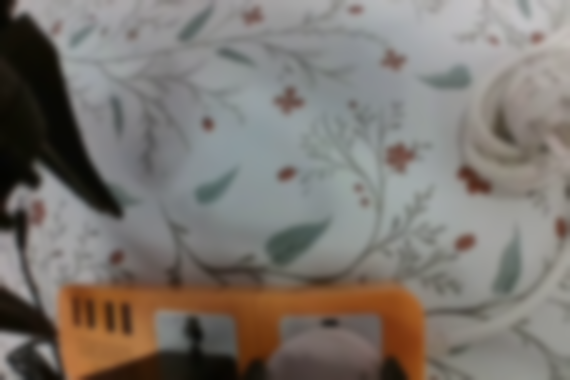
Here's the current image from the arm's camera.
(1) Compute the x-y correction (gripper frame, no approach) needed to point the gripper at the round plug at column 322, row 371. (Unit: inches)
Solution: 0.0 in left, then 0.3 in up
